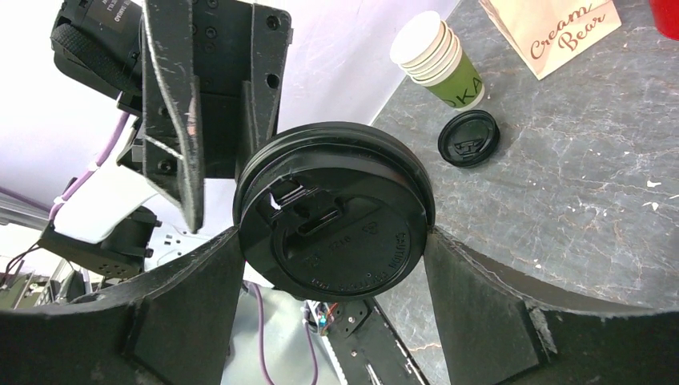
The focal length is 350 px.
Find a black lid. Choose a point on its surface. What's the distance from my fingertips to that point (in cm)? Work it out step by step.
Where the fingertips would meet: pixel (334, 232), depth ~ 15.0 cm
Black lid: pixel (470, 134), depth ~ 53.7 cm
Ahead = object depth - fingertip depth = 53.7 - 15.0 = 38.7 cm
Right of the fingertips ~ 20.8 cm
Down from the fingertips ~ -10.9 cm
Total distance = sqrt(ahead**2 + right**2 + down**2) = sqrt(38.7**2 + 20.8**2 + (-10.9)**2) = 45.3 cm
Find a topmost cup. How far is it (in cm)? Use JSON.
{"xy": [418, 39], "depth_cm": 49.9}
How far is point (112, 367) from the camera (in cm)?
6.1
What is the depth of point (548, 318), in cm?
6.0
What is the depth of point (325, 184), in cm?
12.5
